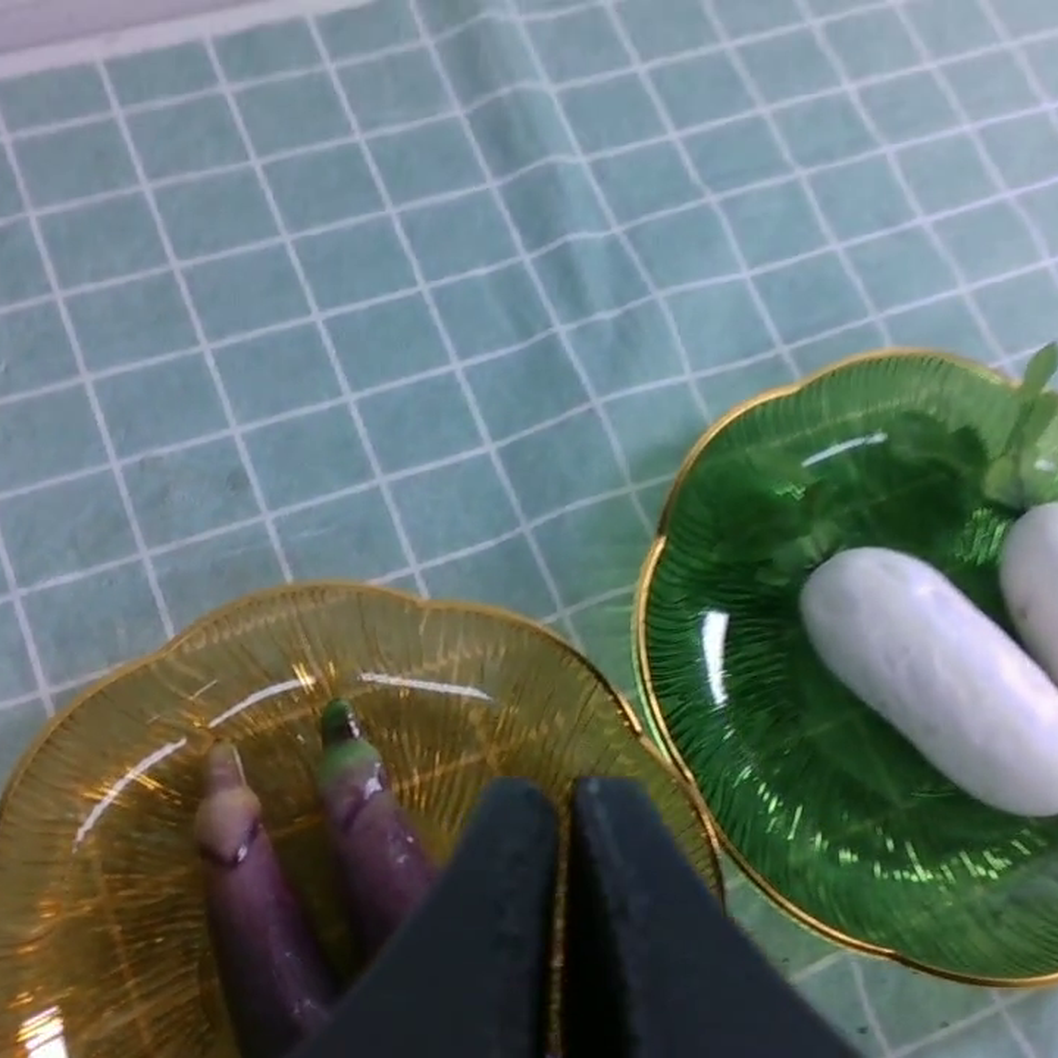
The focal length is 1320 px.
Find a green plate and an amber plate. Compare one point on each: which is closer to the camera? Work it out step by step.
Green plate: pixel (980, 894), depth: about 49.4 cm
Amber plate: pixel (85, 982), depth: about 43.4 cm
Comparison: 43.4 < 49.4
Closer: amber plate
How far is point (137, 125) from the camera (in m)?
0.58
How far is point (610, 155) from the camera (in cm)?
61.1
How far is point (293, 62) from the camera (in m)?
0.60
